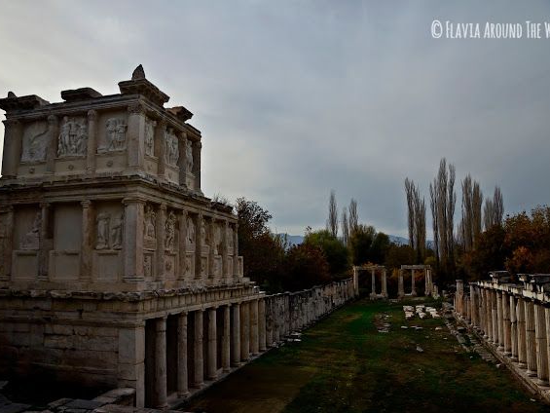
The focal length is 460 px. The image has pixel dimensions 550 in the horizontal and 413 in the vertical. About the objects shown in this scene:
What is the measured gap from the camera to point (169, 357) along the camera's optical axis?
1382 cm

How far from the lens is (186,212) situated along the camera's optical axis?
14049 mm

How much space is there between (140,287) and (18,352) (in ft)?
12.8

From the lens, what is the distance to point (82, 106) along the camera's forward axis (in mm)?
12273

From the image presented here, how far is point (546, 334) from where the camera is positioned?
1362 centimetres

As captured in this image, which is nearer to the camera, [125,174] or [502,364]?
[125,174]

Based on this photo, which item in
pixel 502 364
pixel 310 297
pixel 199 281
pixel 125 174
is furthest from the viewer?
pixel 310 297

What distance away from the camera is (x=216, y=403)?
12.8 meters

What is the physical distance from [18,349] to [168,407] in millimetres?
4142

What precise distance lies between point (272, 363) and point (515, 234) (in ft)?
81.2

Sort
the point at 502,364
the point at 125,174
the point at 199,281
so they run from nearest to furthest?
the point at 125,174 < the point at 199,281 < the point at 502,364

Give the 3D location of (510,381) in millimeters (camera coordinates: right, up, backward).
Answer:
(7722, -5731, -15195)

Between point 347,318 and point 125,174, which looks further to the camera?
point 347,318

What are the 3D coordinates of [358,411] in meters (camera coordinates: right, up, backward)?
(2.18, -5.34, -12.01)

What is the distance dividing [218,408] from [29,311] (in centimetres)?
555

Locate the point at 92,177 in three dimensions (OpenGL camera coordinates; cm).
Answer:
(-464, 73, -1166)

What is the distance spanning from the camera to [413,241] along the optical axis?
183 ft

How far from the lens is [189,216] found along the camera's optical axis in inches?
576

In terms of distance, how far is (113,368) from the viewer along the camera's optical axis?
10791mm

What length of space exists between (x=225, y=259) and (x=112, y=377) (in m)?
7.08

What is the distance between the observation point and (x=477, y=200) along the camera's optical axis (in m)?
51.1

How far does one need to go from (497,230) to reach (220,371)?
93.5 ft

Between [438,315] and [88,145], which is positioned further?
[438,315]
